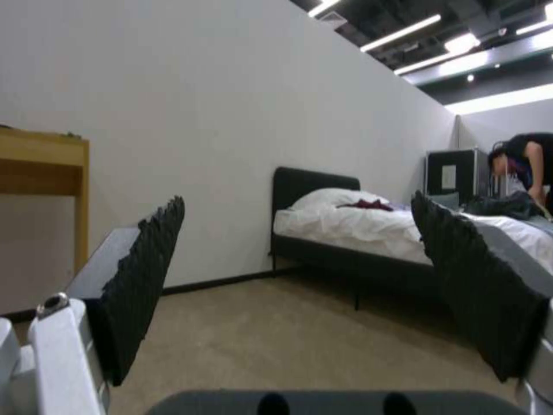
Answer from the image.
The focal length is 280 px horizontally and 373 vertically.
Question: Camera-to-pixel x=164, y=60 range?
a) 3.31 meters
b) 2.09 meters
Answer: b

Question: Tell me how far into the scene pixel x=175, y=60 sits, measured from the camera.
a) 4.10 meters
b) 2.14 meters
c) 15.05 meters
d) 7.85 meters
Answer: b

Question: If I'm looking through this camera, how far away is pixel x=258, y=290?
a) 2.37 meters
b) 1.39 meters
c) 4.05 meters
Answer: a

